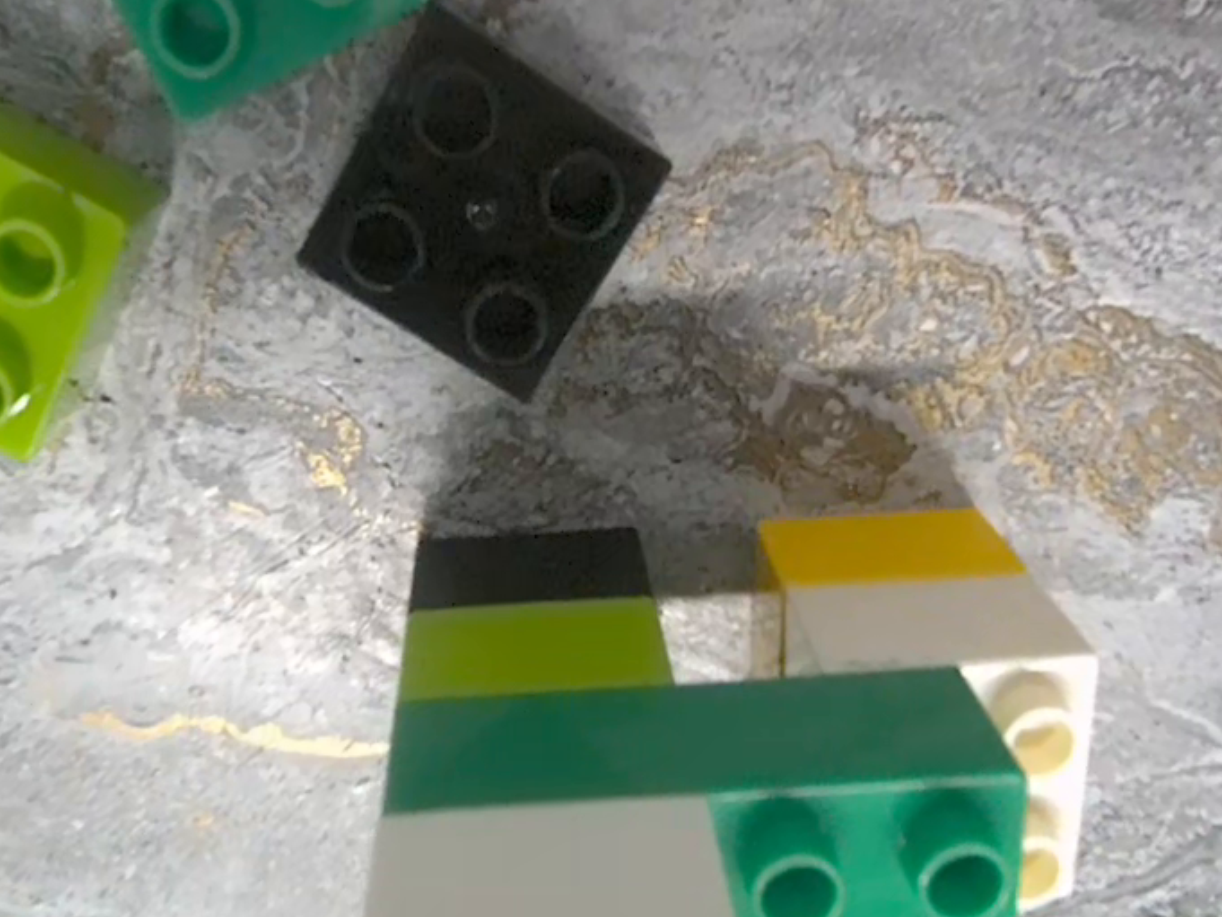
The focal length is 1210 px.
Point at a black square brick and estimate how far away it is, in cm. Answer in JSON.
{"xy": [492, 189], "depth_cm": 13.4}
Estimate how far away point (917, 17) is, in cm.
14.7
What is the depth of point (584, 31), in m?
0.147
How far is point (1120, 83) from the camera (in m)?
0.150
